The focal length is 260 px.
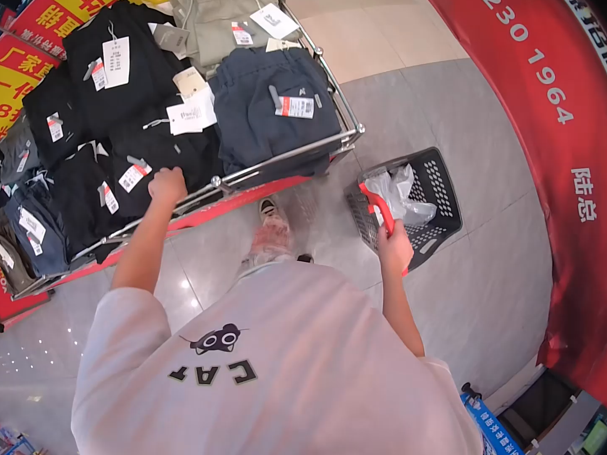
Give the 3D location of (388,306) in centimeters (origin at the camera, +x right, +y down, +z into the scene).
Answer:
(18.6, 16.6, 51.4)

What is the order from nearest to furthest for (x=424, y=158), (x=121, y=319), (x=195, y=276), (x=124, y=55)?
(x=121, y=319), (x=124, y=55), (x=424, y=158), (x=195, y=276)

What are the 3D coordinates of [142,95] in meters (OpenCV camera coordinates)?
(-0.382, -0.333, 0.482)

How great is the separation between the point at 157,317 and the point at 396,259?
1.670ft

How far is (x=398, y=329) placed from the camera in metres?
0.46

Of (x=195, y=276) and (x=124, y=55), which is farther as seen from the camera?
(x=195, y=276)

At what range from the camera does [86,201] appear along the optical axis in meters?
0.54

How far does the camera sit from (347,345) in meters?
0.25

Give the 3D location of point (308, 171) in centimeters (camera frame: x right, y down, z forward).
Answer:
(1.5, -15.0, 68.8)

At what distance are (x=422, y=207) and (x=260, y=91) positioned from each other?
3.163 feet

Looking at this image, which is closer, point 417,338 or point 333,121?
point 417,338

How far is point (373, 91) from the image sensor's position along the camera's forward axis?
4.769ft

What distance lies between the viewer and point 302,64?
0.52m

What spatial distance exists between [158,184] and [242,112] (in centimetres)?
25.1

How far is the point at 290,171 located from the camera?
0.67m

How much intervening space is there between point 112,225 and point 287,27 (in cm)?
73.2

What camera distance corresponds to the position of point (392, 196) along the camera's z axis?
1245 millimetres

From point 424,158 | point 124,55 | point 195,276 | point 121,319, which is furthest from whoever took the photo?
point 195,276

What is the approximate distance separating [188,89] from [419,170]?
1066 mm

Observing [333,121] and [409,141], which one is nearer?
[333,121]

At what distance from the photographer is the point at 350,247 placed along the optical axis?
1.45m

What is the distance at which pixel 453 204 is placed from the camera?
1.01 meters

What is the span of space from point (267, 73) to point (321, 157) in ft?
0.85
